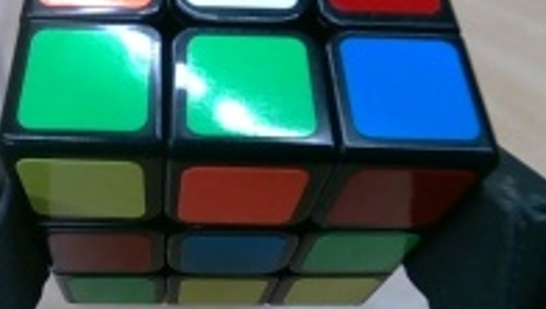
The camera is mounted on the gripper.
[request] What depth does the camera see pixel (324, 57) at?
[reply] 0.074 metres
[request] What depth does the camera see pixel (51, 62) at?
[reply] 0.067 metres
[request] What depth does the camera see pixel (438, 90) at?
[reply] 0.074 metres
[request] What depth does the camera see pixel (539, 221) at?
[reply] 0.069 metres
